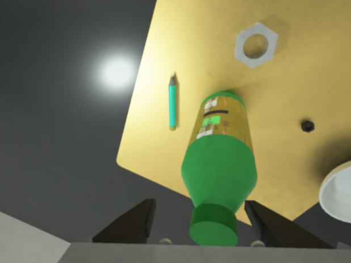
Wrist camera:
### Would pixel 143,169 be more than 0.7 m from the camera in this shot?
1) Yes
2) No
2

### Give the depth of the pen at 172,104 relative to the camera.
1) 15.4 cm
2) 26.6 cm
2

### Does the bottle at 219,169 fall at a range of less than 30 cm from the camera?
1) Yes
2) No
1

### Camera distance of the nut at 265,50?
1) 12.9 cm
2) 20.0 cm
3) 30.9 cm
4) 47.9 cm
2

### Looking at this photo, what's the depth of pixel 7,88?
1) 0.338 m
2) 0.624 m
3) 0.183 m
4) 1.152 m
1

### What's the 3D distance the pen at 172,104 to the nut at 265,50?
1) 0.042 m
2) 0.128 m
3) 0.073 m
2

